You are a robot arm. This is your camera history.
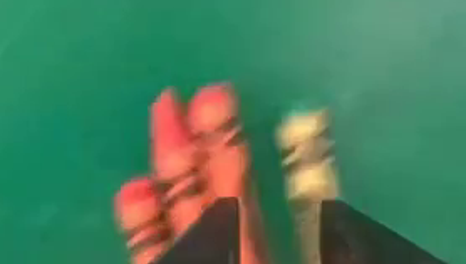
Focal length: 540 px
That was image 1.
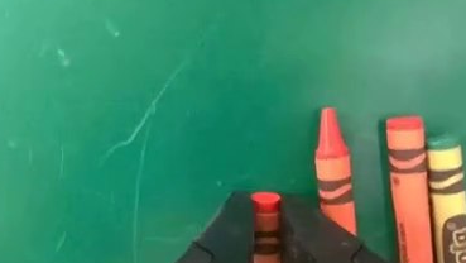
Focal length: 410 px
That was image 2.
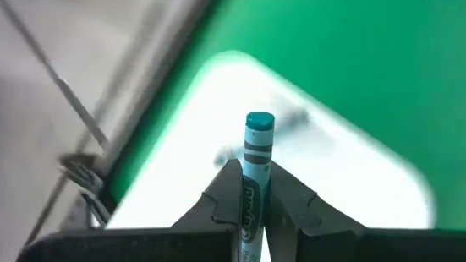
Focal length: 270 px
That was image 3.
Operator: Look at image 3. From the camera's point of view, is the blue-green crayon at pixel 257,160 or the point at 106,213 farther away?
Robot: point at 106,213
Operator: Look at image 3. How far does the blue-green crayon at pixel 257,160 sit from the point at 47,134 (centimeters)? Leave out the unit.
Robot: 224.7
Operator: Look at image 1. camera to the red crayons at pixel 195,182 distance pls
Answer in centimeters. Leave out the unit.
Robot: 12.2
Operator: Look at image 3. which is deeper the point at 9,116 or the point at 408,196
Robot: point at 9,116
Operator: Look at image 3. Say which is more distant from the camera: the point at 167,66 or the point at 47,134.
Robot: point at 47,134
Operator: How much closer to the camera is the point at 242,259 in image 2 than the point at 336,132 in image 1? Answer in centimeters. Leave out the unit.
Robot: 6.2
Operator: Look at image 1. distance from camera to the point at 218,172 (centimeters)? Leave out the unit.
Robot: 12.2
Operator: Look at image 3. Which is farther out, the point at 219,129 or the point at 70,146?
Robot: point at 70,146
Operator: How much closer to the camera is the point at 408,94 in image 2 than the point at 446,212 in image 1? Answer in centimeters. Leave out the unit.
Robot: 3.0
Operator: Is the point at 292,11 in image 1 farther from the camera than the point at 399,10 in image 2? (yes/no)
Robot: Yes
